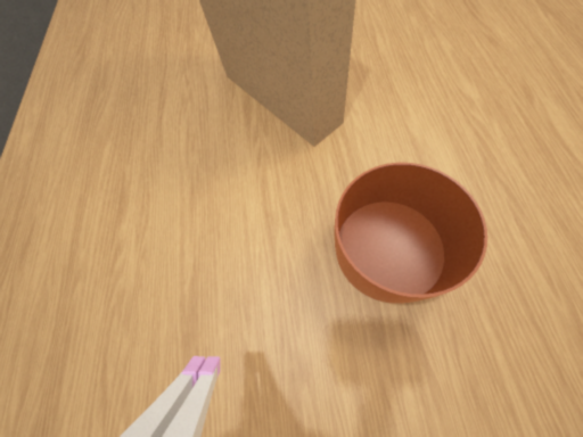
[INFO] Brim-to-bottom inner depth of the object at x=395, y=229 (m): 0.061 metres
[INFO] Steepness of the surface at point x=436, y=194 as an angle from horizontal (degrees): 88 degrees
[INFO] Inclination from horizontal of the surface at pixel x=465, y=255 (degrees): 88 degrees
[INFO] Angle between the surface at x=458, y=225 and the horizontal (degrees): 87 degrees
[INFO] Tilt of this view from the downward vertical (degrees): 24 degrees
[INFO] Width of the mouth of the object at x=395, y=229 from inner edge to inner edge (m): 0.101 metres
